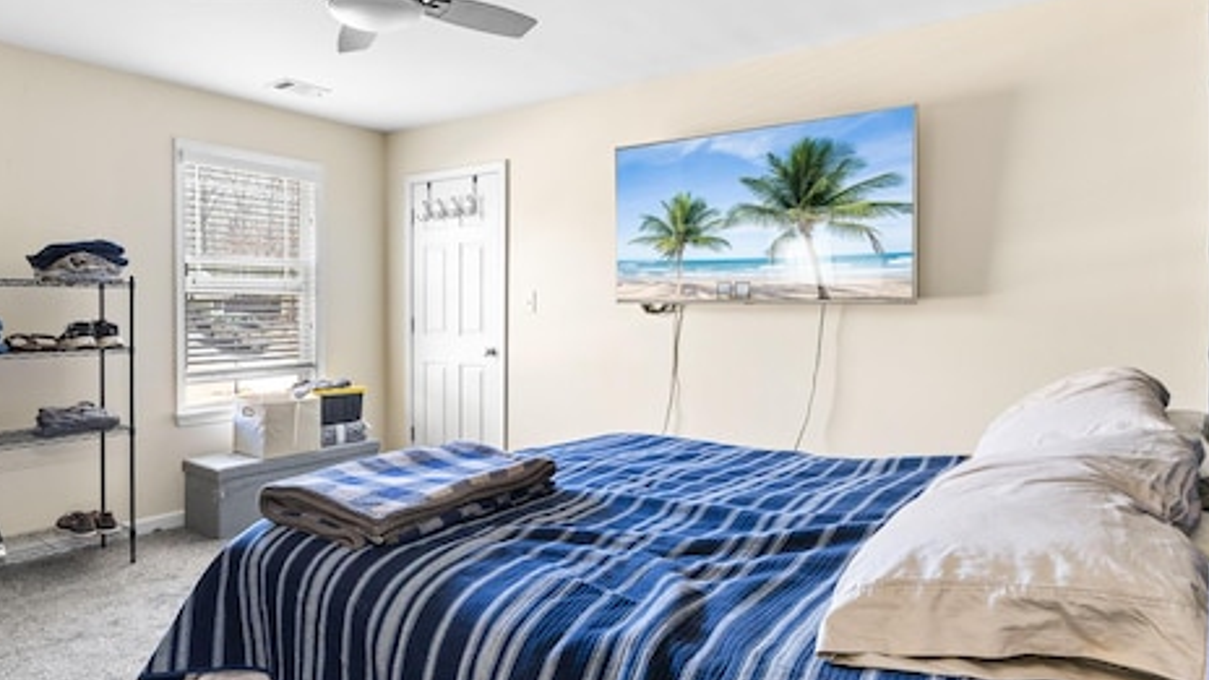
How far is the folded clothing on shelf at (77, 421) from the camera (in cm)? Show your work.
Edges: (34, 425), (119, 417)
Real size ≈ 39.5 cm
Size in the image = √((119 - 34)² + (425 - 417)²) = 85 px
Focal length ≈ 790 px
Distance from the camera = focal length × real size / size in the image = 790 × 39.5 / 85 = 367.1 cm
